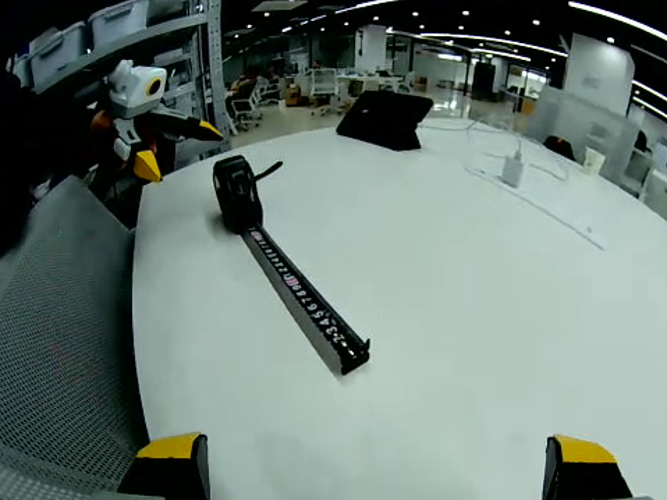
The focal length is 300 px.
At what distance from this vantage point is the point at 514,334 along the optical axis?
21.1cm

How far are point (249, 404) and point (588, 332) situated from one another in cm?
31.3

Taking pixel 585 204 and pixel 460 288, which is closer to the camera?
pixel 460 288

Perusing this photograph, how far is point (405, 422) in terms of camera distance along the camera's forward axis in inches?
6.45

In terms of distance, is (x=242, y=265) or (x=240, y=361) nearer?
(x=240, y=361)

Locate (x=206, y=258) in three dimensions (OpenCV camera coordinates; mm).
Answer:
(-148, 6, 322)

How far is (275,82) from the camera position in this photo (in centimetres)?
453.5

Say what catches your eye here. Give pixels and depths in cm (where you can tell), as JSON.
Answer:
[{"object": "mesh chair", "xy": [27, 372]}, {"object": "case", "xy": [236, 187], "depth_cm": 34.5}]

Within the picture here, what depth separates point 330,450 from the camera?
0.502 feet

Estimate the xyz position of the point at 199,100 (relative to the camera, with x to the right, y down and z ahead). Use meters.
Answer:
(-0.606, -0.672, 1.099)

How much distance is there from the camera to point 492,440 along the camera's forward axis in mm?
144

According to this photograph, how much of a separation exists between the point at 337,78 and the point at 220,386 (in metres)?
4.336

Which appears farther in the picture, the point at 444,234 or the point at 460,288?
the point at 444,234

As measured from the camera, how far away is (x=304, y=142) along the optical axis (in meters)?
0.658

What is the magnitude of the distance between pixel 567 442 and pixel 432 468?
10.0 centimetres

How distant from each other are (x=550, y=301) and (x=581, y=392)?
0.348 feet

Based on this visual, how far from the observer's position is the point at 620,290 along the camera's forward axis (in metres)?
0.242

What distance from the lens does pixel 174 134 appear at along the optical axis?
37.0 centimetres
